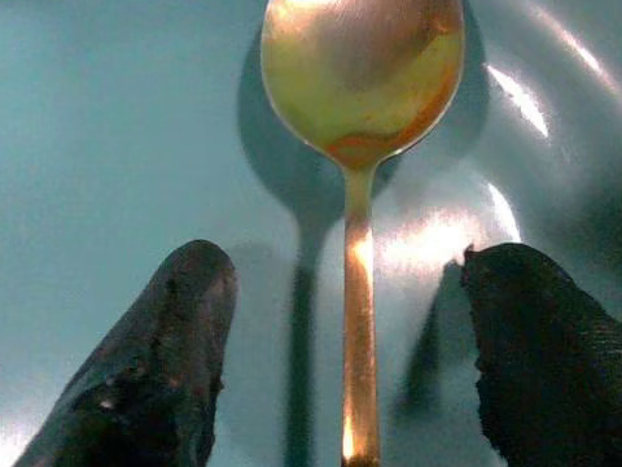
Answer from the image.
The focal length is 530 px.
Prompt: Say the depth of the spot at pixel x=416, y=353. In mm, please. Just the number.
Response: 102

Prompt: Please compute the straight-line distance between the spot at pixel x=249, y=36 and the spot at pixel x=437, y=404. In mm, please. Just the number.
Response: 86

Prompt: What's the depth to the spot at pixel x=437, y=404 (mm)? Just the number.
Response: 100

